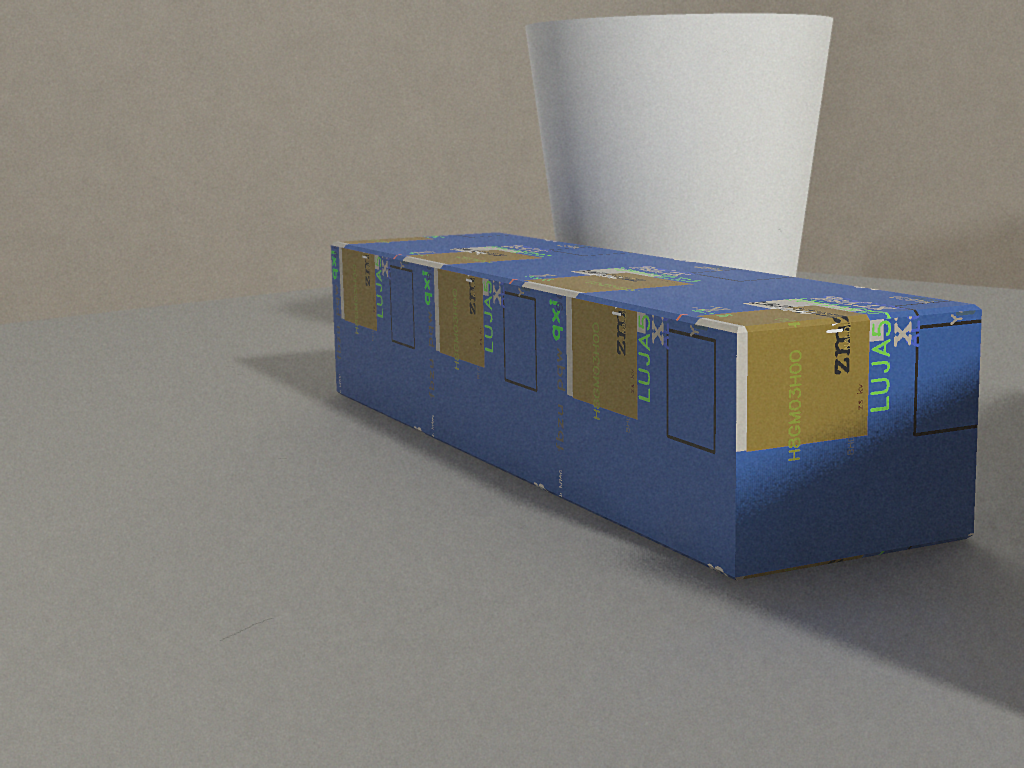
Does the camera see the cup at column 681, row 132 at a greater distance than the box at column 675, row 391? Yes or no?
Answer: Yes.
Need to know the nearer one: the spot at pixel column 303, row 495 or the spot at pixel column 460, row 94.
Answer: The spot at pixel column 303, row 495 is closest.
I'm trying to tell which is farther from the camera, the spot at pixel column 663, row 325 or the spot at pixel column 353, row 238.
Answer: The spot at pixel column 353, row 238 is the farther one.
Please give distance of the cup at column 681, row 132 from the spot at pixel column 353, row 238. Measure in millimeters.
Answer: Straight line: 2627 millimetres.
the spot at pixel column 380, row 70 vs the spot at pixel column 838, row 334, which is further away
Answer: The spot at pixel column 380, row 70 is further.
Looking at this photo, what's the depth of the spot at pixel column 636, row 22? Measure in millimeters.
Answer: The depth is 345 millimetres.
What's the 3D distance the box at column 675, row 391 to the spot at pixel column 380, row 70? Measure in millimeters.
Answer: Best guess: 2749 millimetres.
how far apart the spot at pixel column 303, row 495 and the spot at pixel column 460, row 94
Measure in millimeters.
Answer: Around 2729 millimetres, point to point.
